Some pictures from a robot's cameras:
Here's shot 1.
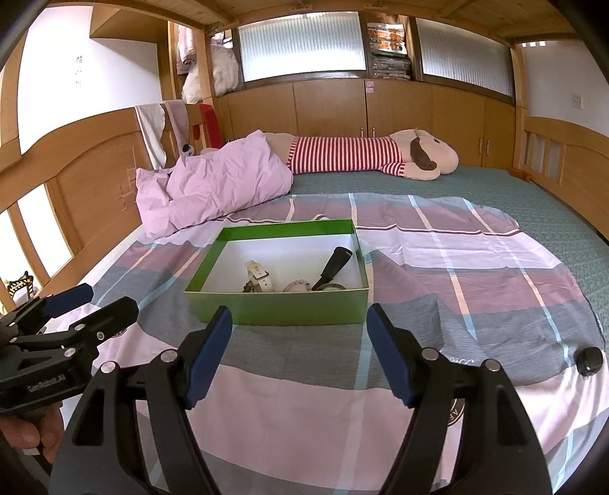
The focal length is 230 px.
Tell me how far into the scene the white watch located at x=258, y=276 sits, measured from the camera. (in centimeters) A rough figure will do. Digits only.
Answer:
37
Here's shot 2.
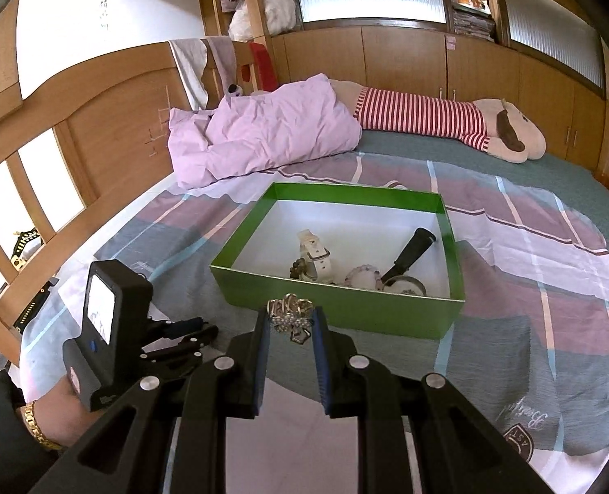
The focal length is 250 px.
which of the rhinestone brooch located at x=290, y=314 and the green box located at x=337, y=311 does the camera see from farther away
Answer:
green box
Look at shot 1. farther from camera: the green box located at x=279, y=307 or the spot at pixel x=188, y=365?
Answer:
green box located at x=279, y=307
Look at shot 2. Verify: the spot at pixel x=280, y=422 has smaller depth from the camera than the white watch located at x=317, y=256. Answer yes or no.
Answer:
Yes.
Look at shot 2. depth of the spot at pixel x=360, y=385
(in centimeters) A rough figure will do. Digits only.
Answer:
7
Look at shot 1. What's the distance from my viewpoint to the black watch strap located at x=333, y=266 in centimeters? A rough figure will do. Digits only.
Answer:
43
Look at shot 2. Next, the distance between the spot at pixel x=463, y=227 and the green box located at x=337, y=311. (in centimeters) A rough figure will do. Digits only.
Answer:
30
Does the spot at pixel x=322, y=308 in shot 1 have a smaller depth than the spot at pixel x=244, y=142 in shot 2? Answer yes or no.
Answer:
Yes.
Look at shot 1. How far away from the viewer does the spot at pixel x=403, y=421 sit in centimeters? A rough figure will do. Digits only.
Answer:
19
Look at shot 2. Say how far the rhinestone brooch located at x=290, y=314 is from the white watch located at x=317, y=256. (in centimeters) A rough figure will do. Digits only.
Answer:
17
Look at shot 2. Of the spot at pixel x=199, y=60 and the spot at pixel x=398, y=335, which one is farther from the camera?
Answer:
spot at pixel x=199, y=60
